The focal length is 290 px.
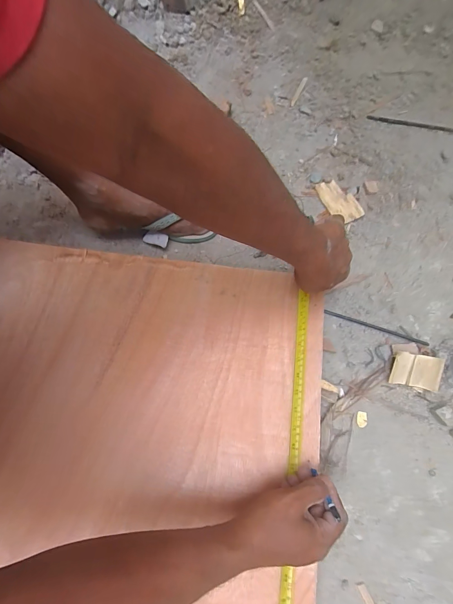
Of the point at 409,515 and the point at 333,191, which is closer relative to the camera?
the point at 409,515

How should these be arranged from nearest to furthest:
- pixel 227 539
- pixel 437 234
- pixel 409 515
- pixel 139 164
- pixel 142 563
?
pixel 139 164
pixel 142 563
pixel 227 539
pixel 409 515
pixel 437 234

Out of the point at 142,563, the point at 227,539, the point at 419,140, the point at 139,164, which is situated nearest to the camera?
the point at 139,164

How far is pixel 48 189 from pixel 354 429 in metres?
0.760

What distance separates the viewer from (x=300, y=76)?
2.401ft

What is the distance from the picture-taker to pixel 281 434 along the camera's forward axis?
0.419 m

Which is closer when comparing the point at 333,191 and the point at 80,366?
the point at 80,366

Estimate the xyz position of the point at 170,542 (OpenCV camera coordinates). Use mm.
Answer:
(-54, 232, 269)

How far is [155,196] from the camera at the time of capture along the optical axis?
253 mm

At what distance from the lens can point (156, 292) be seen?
0.504 meters

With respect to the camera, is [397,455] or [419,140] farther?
[419,140]

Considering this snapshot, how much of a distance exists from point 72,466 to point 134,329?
21.3 centimetres

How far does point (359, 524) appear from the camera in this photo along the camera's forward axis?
412 millimetres

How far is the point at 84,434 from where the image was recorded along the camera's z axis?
16.53 inches

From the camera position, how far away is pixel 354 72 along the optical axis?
72.6 cm

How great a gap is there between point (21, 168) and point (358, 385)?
0.820 metres

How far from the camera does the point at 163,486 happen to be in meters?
0.390

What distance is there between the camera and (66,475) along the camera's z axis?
395mm

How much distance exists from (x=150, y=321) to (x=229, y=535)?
0.313 m

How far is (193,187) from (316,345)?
1.073ft

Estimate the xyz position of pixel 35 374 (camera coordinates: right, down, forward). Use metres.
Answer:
(-0.308, 0.117, 0.459)

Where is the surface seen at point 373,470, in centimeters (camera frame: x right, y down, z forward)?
(22.3, 25.6, 43.7)

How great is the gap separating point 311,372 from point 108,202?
0.431 metres
